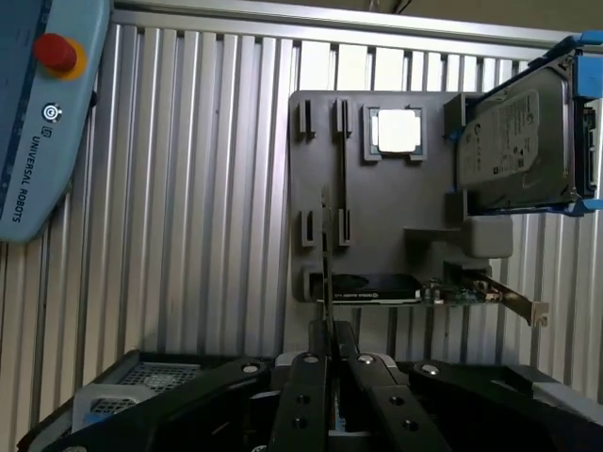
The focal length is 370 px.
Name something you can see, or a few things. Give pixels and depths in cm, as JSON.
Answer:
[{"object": "dark expansion card", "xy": [424, 291], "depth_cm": 31.7}, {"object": "large silver hard drive", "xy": [517, 141], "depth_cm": 28.9}]

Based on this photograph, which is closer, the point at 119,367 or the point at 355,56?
the point at 119,367

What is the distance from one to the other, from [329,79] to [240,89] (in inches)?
3.70

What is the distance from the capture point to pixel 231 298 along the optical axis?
38.1 centimetres

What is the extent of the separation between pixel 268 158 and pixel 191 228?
0.106 m

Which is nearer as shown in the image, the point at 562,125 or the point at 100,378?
the point at 562,125

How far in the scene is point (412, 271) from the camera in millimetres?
384

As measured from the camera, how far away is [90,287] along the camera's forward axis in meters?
0.370

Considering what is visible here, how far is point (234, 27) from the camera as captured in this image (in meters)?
0.383

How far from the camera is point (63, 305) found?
0.368 meters

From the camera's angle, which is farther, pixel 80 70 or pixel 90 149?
pixel 90 149

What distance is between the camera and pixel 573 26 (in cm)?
49.6

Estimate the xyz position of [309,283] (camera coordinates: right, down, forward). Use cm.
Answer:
(0.8, 4.9, 34.2)

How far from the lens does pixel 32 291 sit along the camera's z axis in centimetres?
36.6

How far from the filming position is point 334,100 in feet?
1.257

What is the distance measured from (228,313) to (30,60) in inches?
11.66

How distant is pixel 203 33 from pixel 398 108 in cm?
21.7

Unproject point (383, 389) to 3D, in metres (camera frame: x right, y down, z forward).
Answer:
(0.020, 0.039, 0.090)
